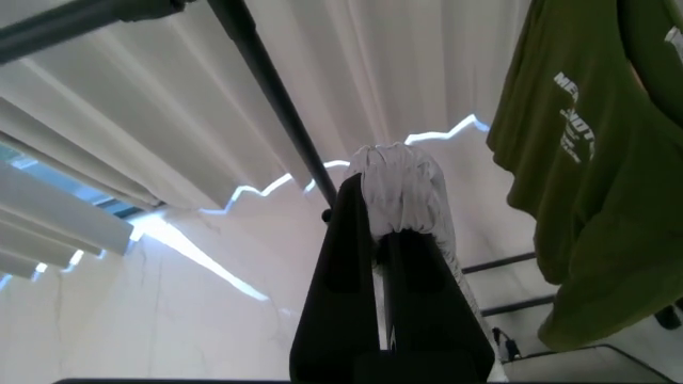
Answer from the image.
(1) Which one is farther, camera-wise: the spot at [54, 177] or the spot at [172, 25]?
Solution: spot at [54, 177]
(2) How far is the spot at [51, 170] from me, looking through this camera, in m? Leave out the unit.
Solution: 1.29
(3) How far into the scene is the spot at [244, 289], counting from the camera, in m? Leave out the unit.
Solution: 1.36
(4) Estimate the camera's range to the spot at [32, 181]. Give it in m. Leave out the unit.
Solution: 1.26
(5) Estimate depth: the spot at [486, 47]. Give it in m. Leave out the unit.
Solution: 1.13
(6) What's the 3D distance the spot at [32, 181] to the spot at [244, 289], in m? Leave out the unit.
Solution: 0.87
